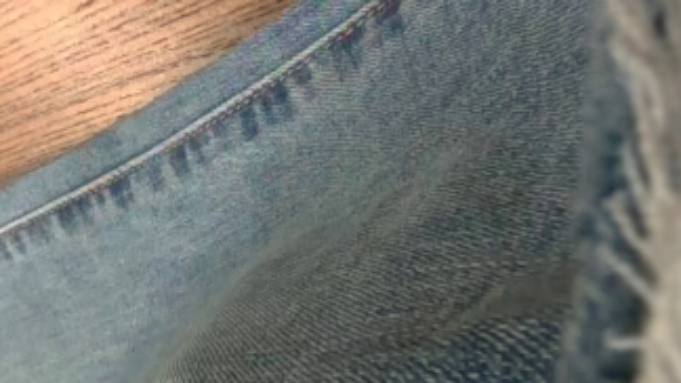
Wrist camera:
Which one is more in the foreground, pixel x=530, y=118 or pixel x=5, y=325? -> pixel x=530, y=118
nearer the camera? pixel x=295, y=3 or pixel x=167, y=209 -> pixel x=295, y=3
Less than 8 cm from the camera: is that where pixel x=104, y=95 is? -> nope
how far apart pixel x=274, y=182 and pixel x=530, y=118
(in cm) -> 6.3
